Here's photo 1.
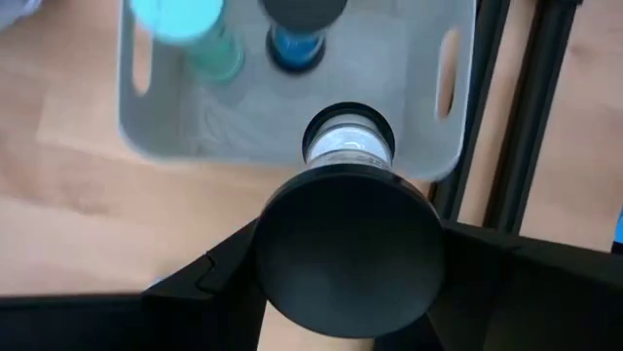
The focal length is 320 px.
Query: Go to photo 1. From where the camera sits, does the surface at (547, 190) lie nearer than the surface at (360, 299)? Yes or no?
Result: No
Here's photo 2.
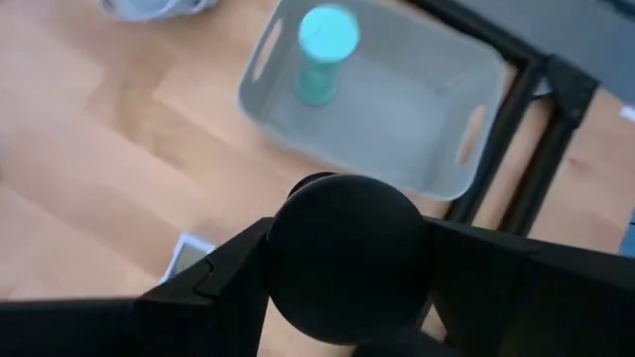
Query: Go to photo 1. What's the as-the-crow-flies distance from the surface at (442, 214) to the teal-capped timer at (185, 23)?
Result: 8.8 inches
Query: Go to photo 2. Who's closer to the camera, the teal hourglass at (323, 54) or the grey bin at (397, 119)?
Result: The teal hourglass
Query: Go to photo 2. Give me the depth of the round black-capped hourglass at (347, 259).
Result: 3.4 inches
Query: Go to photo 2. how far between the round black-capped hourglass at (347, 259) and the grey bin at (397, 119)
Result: 10.8 inches
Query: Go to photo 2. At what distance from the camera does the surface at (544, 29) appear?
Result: 14.7 inches
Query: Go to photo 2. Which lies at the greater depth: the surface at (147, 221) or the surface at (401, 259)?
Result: The surface at (147, 221)
